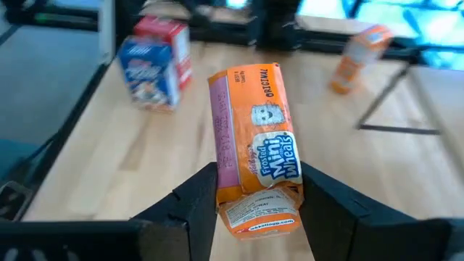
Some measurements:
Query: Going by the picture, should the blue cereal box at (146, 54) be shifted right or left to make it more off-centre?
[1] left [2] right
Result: [1]
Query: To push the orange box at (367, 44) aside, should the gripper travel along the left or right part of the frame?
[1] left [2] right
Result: [2]
